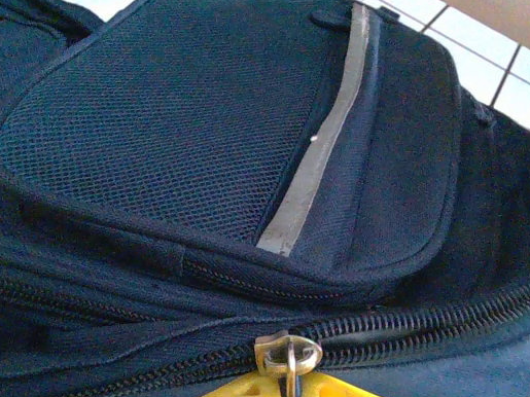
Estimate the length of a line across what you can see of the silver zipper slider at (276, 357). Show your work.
True size ≈ 1.1 cm
Edge pixels: (255, 345), (303, 374)
Apparent size = √((303 − 255)² + (374 − 345)²) = 56 px
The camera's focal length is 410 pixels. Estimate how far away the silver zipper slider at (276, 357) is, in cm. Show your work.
Depth = focal length × true size ÷ apparent size = 410 × 1.1 ÷ 56 = 8.1 cm
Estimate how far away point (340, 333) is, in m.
0.09
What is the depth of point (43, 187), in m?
0.12
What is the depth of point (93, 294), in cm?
10.6
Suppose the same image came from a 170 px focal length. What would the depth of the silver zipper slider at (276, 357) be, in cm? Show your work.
Depth = focal length × true size ÷ apparent size = 170 × 1.1 ÷ 56 = 3.3 cm
